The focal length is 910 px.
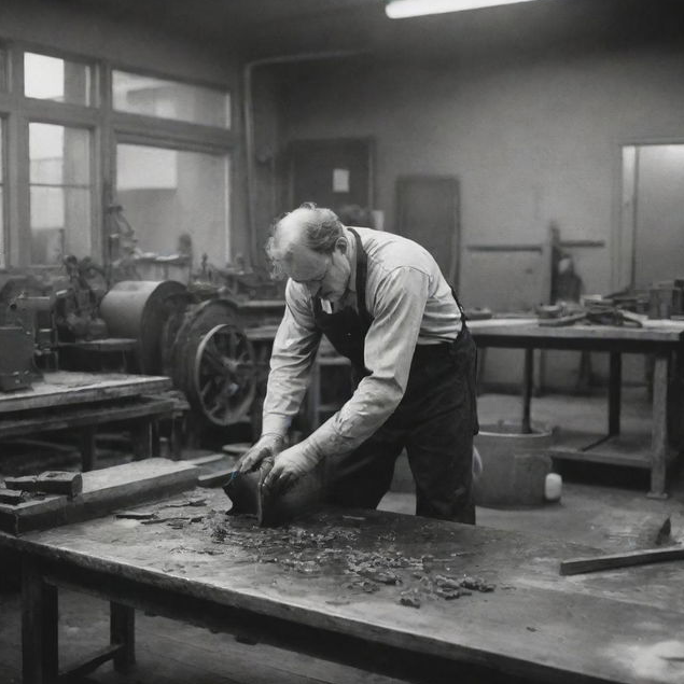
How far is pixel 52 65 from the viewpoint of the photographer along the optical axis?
7023 mm

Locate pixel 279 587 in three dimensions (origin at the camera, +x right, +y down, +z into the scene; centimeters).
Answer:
(-13, 51, 191)

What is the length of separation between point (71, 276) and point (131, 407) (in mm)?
1444

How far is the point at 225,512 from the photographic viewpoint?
253 centimetres

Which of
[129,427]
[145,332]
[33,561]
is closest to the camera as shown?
[33,561]

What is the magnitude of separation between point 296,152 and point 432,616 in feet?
26.3

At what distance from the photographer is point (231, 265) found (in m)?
7.82

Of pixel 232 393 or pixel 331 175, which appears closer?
pixel 232 393

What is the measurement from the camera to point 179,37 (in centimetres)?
813

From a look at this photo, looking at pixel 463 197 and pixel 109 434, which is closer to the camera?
pixel 109 434

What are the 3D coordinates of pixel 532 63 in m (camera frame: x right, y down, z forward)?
(1.73, -2.53, 8.30)

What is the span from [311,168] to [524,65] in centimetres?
231

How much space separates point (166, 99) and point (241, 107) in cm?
101

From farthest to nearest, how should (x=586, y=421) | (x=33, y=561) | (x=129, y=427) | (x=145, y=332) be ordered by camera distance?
1. (x=586, y=421)
2. (x=145, y=332)
3. (x=129, y=427)
4. (x=33, y=561)

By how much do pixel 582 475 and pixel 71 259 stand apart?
3.29 m

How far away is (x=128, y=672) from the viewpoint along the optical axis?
9.47 feet

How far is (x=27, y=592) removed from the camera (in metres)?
2.33

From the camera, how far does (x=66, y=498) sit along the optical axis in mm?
2413

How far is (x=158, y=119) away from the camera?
7.89 metres

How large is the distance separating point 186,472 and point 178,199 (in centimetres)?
585

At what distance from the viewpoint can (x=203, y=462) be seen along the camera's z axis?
196 inches

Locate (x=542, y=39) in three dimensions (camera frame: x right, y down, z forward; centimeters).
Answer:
(178, -270, 815)

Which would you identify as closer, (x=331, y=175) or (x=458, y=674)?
(x=458, y=674)
